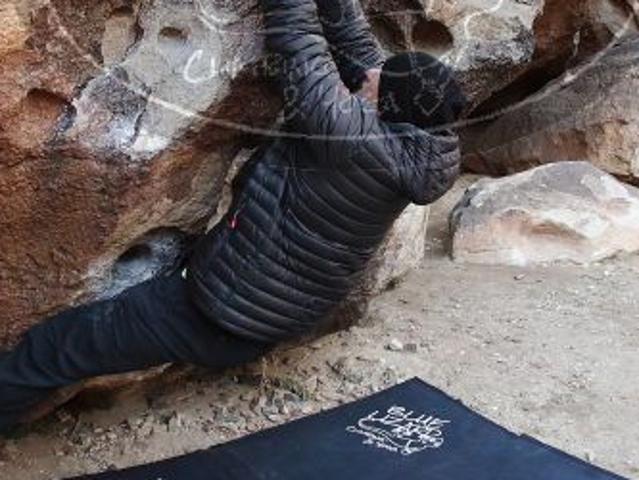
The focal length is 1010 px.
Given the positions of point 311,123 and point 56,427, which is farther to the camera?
point 56,427

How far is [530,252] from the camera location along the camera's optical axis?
4.39 m

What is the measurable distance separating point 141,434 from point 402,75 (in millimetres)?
1361

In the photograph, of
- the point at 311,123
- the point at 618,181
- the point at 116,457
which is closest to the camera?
the point at 311,123

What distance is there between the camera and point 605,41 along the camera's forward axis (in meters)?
6.86

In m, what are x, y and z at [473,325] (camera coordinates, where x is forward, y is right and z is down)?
(3.79, 0.58, 0.32)

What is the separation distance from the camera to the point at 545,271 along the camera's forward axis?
168 inches

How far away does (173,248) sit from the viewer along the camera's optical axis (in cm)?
288

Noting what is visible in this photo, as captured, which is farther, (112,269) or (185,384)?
(185,384)

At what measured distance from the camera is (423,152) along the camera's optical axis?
2.47 metres

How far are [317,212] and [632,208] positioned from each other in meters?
2.47

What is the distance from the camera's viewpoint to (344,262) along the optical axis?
263 cm

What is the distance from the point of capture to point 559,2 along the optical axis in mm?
6126

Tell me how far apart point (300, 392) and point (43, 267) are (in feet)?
3.42

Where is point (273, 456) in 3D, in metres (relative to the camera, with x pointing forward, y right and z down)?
(2.82, -0.12, 0.59)

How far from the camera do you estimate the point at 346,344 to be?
141 inches

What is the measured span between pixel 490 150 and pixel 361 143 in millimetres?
3516

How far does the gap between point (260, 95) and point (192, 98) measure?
0.77 ft

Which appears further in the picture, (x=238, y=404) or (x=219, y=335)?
(x=238, y=404)

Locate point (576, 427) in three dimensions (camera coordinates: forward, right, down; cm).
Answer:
(317, 80, 58)

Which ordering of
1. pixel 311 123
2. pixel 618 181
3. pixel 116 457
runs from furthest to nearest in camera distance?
1. pixel 618 181
2. pixel 116 457
3. pixel 311 123

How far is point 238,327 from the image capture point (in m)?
2.58

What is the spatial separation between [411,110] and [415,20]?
4.43 feet
